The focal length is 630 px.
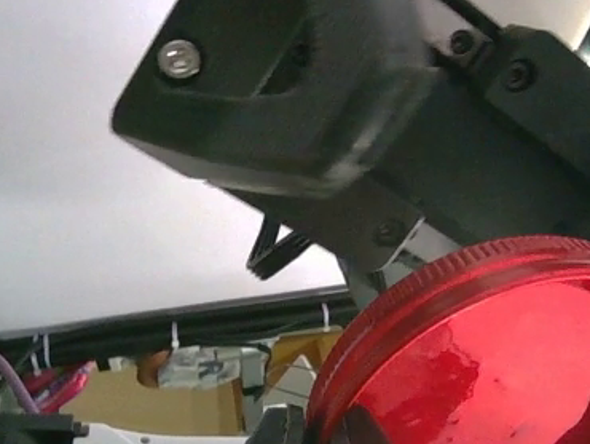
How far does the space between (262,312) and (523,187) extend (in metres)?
0.670

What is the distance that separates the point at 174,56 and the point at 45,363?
2.425 feet

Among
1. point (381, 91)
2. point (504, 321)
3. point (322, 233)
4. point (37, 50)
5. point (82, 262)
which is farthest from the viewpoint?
point (82, 262)

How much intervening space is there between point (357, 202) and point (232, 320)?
2.213 feet

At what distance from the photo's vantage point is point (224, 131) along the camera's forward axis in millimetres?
89

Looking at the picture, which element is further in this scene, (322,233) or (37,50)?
(37,50)

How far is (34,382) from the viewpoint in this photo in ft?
2.547

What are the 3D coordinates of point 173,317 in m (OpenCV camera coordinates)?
(-0.152, 0.118, 0.786)

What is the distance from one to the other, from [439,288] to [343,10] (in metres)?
0.036

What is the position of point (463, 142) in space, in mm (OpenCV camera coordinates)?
(40, -19, 147)

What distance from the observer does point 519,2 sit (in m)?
0.153

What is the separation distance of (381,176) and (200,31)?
0.188 ft

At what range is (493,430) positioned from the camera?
109mm

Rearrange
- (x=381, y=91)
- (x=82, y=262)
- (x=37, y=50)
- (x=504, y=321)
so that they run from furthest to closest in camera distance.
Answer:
(x=82, y=262)
(x=37, y=50)
(x=504, y=321)
(x=381, y=91)

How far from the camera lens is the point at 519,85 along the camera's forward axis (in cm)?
13.9

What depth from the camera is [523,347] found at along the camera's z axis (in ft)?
0.330

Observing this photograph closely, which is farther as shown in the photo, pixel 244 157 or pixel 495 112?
pixel 495 112

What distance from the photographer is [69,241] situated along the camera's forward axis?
66.8cm

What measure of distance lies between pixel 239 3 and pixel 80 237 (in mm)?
599

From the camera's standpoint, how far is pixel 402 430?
10.5cm

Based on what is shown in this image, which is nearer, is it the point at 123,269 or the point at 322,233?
the point at 322,233

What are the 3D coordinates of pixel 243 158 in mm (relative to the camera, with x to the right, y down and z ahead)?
(-7, -8, 80)

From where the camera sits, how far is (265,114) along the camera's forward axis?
3.12 inches
